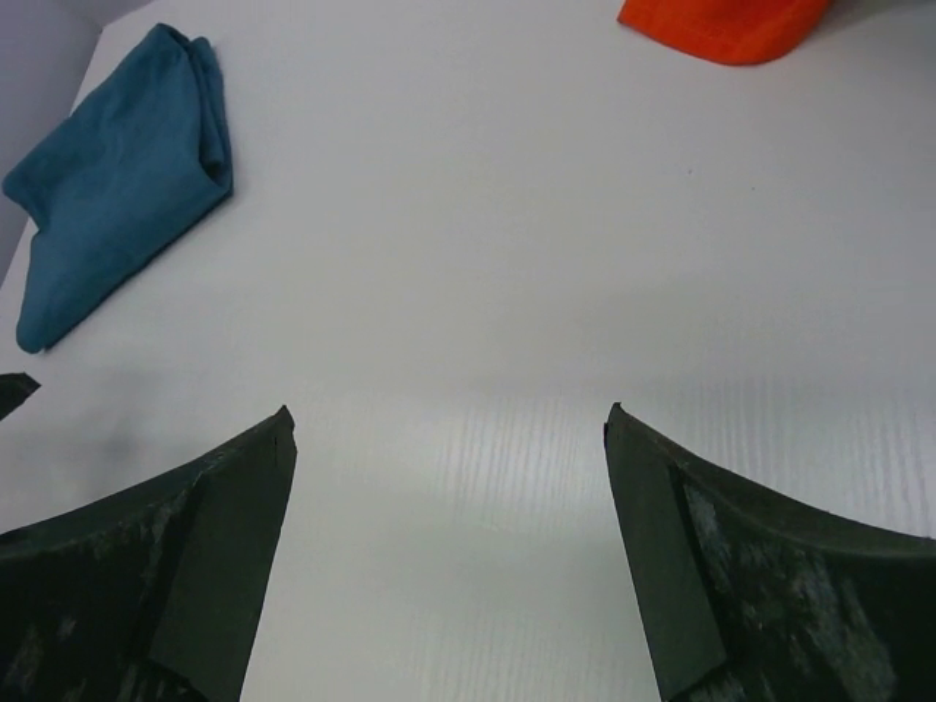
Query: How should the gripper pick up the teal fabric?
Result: Pinch it gently by an edge or fold and lift slowly so that it doesn't bunch up.
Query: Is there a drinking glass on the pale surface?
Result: No, there isn't one.
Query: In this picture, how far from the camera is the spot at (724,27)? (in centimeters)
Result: roughly 29 cm
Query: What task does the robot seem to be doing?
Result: Probably handling or folding cloth.
